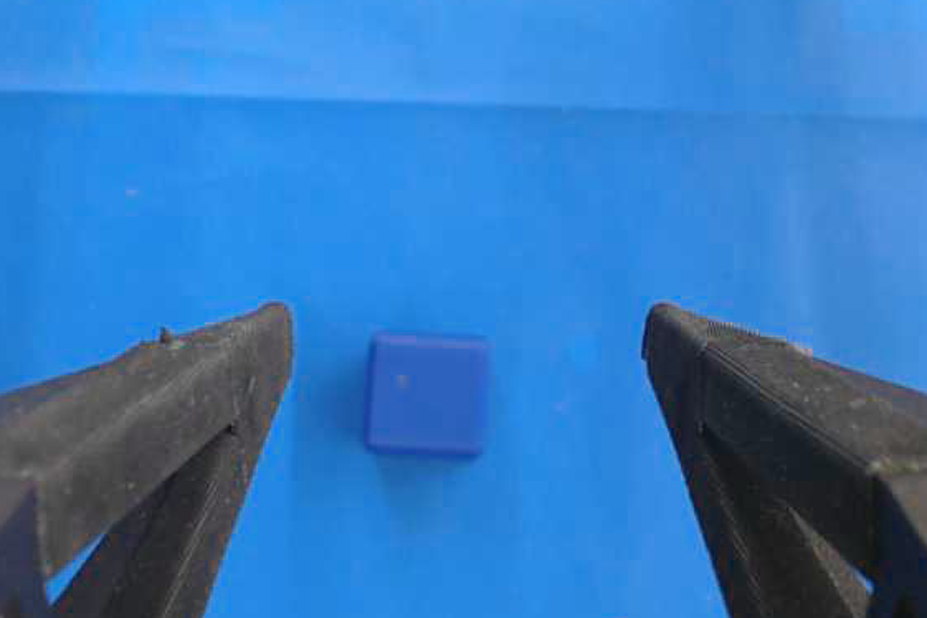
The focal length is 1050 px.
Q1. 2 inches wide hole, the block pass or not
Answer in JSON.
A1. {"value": true}

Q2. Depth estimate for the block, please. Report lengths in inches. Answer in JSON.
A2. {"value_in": 13.3}

